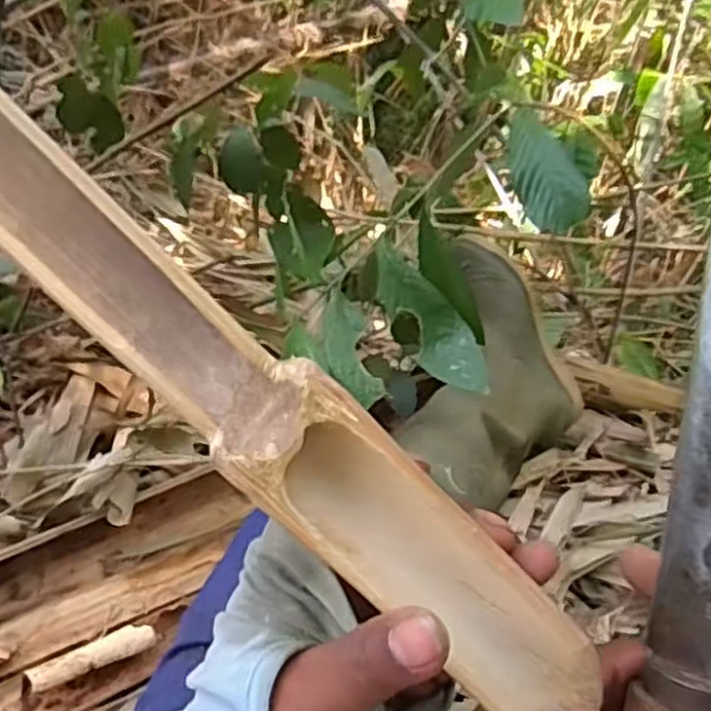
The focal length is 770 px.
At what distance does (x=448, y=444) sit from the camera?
2.592 feet

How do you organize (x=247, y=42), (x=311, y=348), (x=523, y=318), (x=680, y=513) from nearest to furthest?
(x=680, y=513), (x=311, y=348), (x=523, y=318), (x=247, y=42)

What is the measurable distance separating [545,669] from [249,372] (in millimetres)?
140

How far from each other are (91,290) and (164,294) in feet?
0.068

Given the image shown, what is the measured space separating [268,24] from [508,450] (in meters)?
1.605

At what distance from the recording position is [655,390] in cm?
124.2

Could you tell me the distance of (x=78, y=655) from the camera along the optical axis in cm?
62.8

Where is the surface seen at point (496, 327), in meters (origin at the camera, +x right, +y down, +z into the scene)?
(0.167, -0.031, 0.925)

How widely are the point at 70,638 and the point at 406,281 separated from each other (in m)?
0.464

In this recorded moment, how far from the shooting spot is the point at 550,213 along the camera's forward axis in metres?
0.719

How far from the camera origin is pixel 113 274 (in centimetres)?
23.0

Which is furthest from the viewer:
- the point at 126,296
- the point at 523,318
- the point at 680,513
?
the point at 523,318

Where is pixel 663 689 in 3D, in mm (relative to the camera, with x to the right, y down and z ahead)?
(104, 113, 249)

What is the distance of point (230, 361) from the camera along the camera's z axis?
0.233 m

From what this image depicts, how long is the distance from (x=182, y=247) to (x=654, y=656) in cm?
144.9

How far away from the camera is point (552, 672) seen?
0.248 meters

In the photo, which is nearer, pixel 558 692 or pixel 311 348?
pixel 558 692

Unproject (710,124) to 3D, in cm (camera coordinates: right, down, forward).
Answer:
(86.8, -55.7, 197.5)

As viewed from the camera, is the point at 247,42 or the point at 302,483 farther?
the point at 247,42

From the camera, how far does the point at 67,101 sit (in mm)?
916

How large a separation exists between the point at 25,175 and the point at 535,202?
1.857 feet

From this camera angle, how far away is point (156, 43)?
1.970m

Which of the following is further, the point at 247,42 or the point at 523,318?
the point at 247,42
